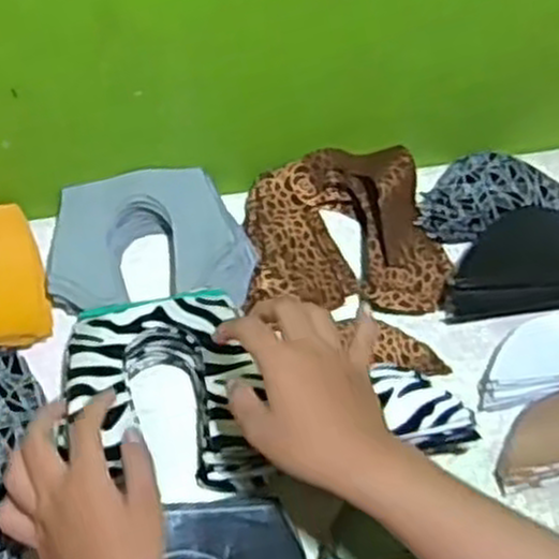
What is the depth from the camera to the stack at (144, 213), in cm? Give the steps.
Opposite edges: (46, 258), (256, 257)
Physical span parallel to the image plane ≈ 17.4 cm
Span in pixels = √((256 - 46)² + (258 - 257)²) = 210 px
Focal length ≈ 850 px
Distance = focal length × physical span / span in pixels = 850 × 17.4 / 210 = 70.4 cm
